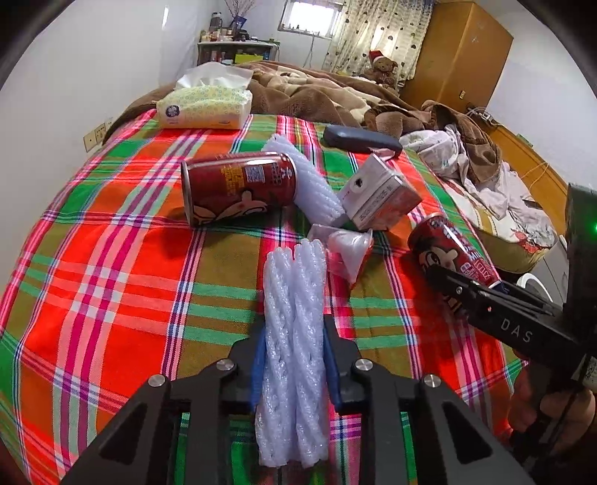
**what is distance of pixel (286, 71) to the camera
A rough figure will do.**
approximately 1025 mm

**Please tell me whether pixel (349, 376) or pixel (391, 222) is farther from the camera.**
pixel (391, 222)

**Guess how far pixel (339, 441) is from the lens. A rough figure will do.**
approximately 99 mm

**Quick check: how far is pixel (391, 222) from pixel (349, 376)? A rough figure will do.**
approximately 154 mm

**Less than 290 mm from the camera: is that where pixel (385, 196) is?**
yes

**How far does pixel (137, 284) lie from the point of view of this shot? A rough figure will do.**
approximately 127 mm

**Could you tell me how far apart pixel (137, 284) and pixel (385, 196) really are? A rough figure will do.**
approximately 183 mm

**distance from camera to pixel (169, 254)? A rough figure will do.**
approximately 147 mm

